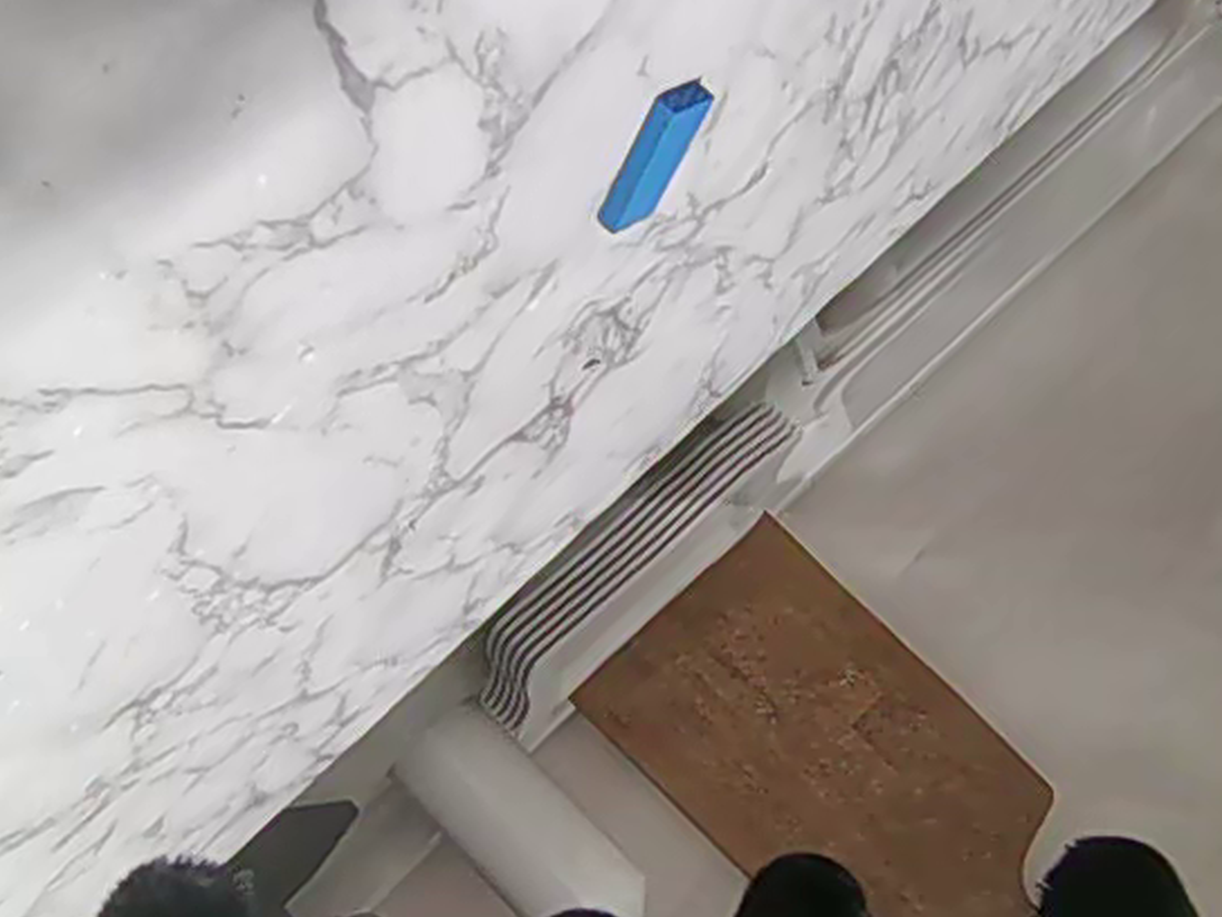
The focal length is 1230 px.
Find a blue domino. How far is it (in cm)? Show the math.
Location: (679, 106)
Opposite edges: (619, 229), (693, 81)
Apparent span = sqrt((693 - 619)^2 + (229 - 81)^2) = 165 px
True span: about 4.6 cm
Distance from the camera = focal length * true span / apparent span = 1230 * 4.6 / 165 = 34.3 cm
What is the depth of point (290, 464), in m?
0.31
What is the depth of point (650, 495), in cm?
71.5
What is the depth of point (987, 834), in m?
0.75
